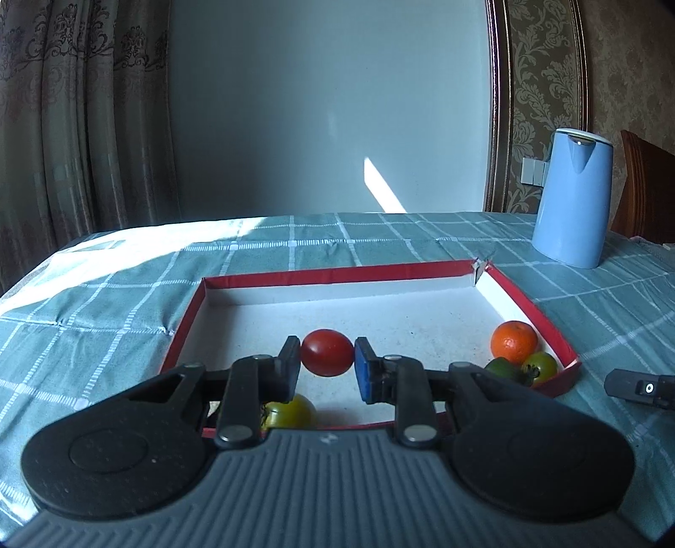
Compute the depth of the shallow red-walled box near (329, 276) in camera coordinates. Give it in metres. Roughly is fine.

0.32 m

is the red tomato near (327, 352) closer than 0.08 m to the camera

nope

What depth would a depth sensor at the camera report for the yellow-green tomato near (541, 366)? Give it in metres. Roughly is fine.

0.19 m

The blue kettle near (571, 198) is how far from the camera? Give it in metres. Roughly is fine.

0.39 m

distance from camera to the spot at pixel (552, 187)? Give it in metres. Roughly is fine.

0.42 m

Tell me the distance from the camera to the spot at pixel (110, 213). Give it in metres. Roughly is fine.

0.81 m

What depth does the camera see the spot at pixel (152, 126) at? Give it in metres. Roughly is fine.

1.00 m

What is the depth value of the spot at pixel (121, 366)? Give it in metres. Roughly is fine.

0.23 m

